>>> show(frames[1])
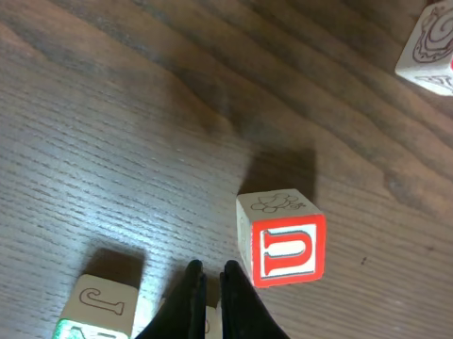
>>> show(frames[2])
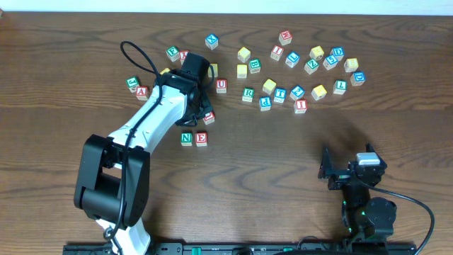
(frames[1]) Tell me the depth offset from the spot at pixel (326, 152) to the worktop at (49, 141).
-0.8 inches
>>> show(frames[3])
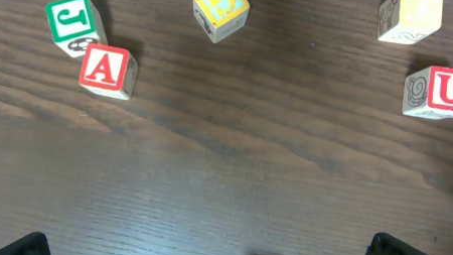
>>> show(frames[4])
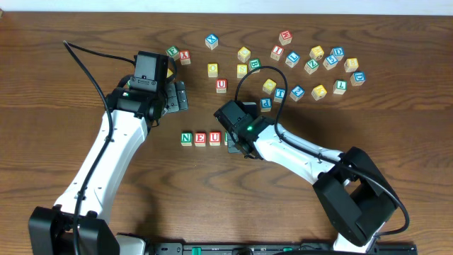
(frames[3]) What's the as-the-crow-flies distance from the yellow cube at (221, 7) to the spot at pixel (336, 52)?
3.9 inches
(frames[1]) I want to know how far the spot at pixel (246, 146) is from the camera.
5.5 inches
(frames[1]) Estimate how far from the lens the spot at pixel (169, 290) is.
6.1 inches
